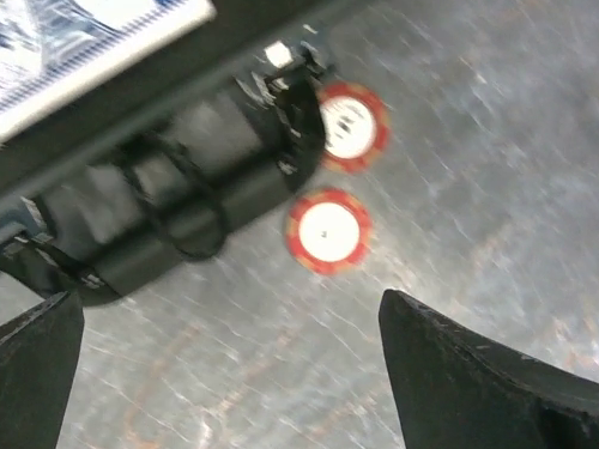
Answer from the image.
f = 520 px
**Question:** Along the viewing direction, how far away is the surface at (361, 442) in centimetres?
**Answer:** 26.5cm

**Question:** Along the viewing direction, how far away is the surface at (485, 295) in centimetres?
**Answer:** 26.6cm

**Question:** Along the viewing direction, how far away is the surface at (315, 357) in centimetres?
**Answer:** 25.4cm

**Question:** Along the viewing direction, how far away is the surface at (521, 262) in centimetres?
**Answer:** 26.7cm

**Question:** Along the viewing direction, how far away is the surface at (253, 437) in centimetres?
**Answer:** 25.4cm

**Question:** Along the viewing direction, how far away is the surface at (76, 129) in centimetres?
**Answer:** 17.1cm

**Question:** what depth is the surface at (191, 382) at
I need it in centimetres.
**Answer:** 24.5cm

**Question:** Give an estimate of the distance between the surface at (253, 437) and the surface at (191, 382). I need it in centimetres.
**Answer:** 4.3cm

